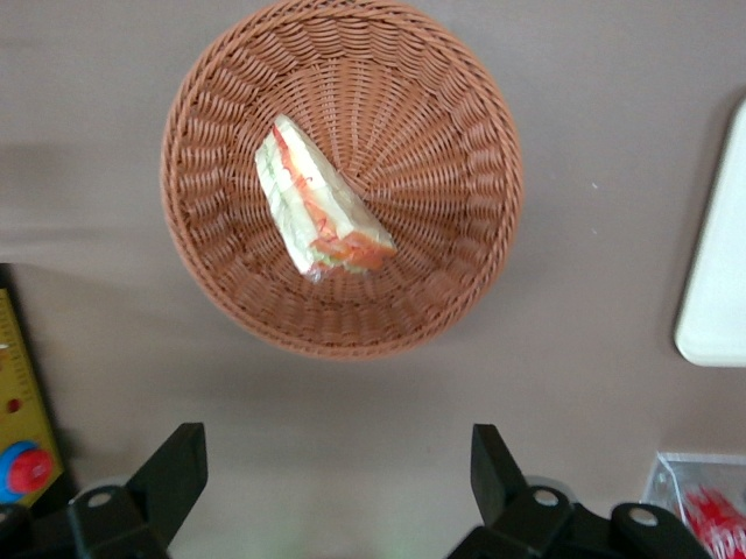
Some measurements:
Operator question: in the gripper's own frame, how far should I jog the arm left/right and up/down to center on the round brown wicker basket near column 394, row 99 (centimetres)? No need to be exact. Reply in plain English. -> In gripper coordinates, pointing the fingers straight at the round brown wicker basket near column 394, row 99 calls for a shift of 3 centimetres to the right and 17 centimetres up.
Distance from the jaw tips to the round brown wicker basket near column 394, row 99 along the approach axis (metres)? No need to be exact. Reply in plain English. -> Only counting the approach direction, the round brown wicker basket near column 394, row 99 is forward of the fingertip plane by 0.25 metres.
